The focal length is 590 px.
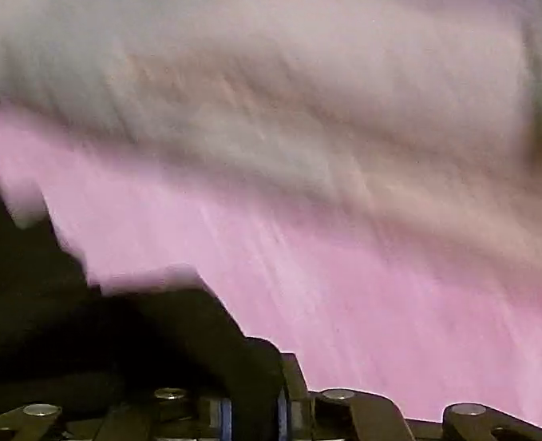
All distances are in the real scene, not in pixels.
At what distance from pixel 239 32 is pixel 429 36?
29.8 cm

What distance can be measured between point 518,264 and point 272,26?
48.7 centimetres

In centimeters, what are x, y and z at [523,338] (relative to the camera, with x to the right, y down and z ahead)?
(31.2, 14.4, 68.1)

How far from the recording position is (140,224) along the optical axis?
0.784 m

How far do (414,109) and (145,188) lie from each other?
0.389 metres

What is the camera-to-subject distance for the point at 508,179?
28.08 inches

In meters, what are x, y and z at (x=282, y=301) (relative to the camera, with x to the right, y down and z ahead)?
(0.013, 0.095, 0.701)

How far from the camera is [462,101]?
737mm

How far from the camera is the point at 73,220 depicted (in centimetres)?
77.3

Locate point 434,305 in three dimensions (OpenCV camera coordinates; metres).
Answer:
(0.203, 0.105, 0.717)

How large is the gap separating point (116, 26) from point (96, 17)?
0.167 feet

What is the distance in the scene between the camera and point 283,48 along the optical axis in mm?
800

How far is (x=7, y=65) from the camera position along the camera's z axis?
882mm

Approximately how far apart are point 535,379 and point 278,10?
2.159 feet

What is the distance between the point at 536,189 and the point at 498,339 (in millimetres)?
193

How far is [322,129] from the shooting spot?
784mm

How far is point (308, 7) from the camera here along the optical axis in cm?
93.6

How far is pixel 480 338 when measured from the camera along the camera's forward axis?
2.224 feet
